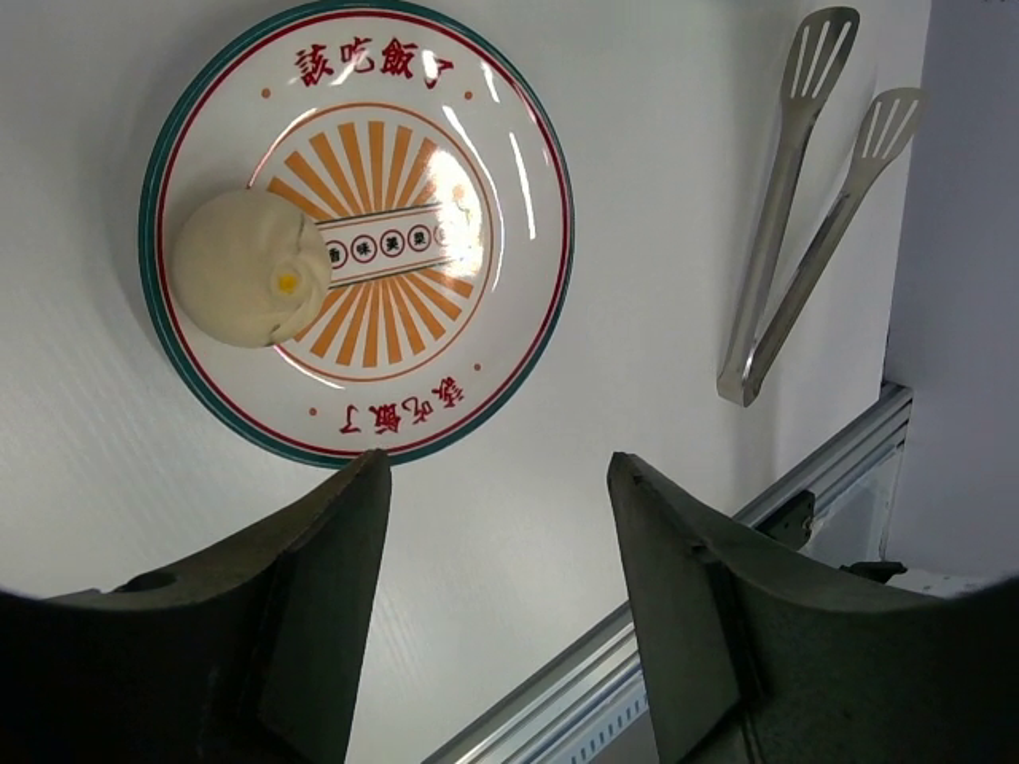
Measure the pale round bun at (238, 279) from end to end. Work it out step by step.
Physical size: about 5.7 cm
Endpoints: (194, 325), (304, 214)
Size in pixels = sqrt((304 - 194)^2 + (325 - 214)^2) = 156 px
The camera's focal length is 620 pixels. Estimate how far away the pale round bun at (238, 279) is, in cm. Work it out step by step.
Depth = focal length * physical size / size in pixels = 620 * 5.7 / 156 = 22.7 cm
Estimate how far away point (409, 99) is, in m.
0.268
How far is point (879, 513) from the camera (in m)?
0.794
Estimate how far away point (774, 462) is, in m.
0.585
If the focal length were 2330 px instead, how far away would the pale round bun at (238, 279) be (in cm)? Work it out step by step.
Depth = focal length * physical size / size in pixels = 2330 * 5.7 / 156 = 85.1 cm
